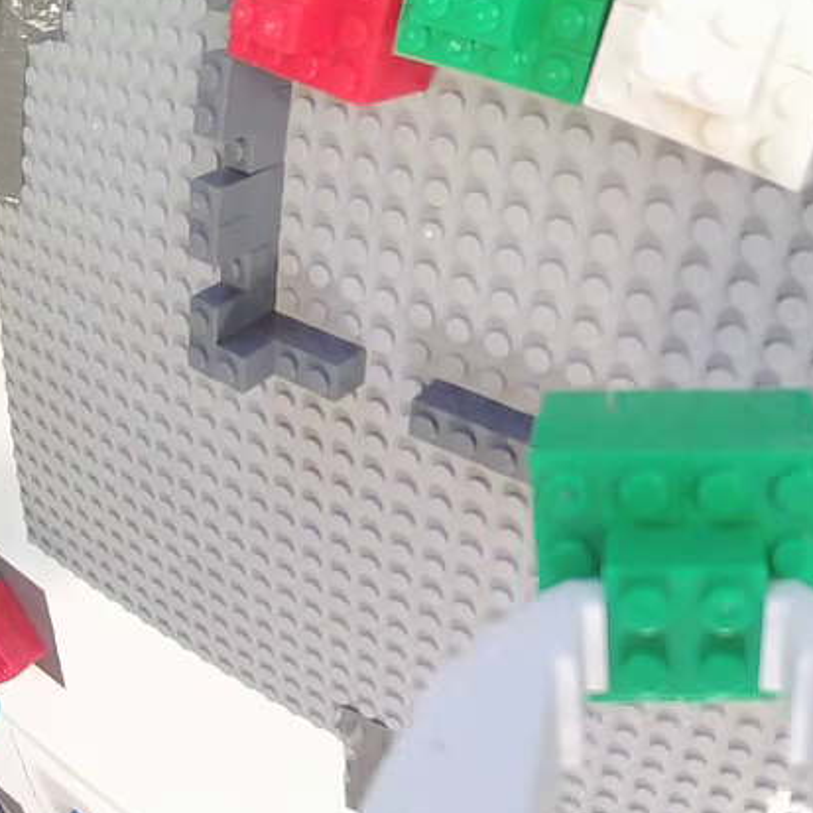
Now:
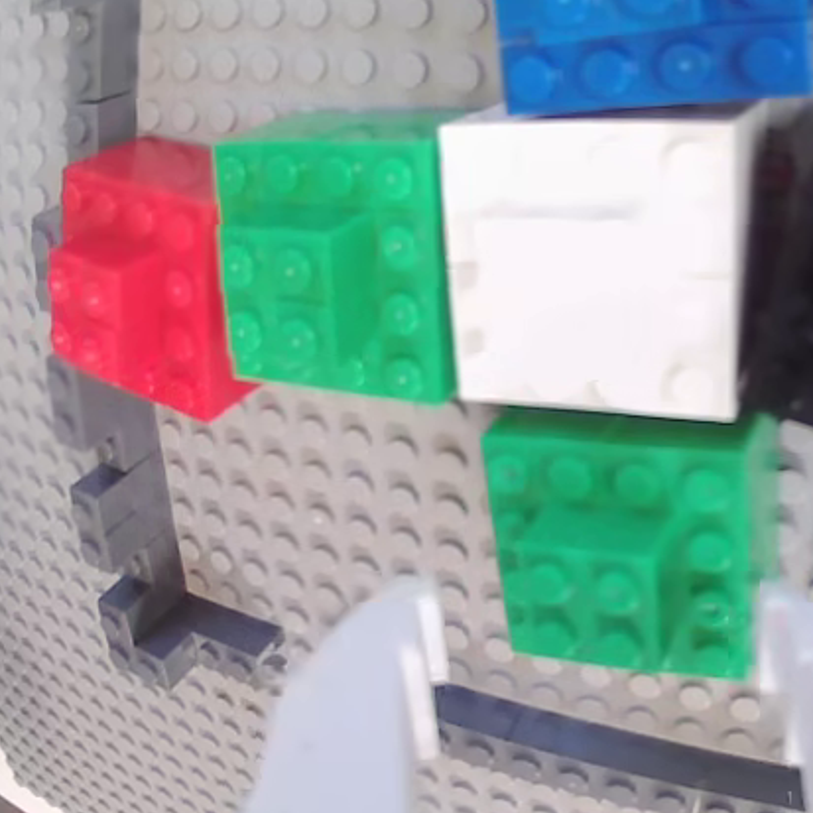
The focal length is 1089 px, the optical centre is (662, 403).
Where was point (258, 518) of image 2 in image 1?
[368, 233]
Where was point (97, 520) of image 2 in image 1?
[215, 211]
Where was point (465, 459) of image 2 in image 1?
[582, 181]
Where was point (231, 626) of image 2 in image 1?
[314, 341]
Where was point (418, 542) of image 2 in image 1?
[522, 260]
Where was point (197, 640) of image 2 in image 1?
[279, 348]
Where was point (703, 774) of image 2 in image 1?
hidden
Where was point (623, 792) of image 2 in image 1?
hidden
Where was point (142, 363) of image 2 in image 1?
[313, 44]
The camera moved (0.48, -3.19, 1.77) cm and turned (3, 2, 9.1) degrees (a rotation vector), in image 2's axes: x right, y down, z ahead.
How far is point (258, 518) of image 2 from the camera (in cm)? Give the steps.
In image 1: (368, 233)
Lens distortion: too large to triangulate
Estimated depth ~ 17.4 cm
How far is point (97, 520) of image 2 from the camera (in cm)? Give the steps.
In image 1: (215, 211)
Lens distortion: too large to triangulate
Estimated depth ~ 15.9 cm
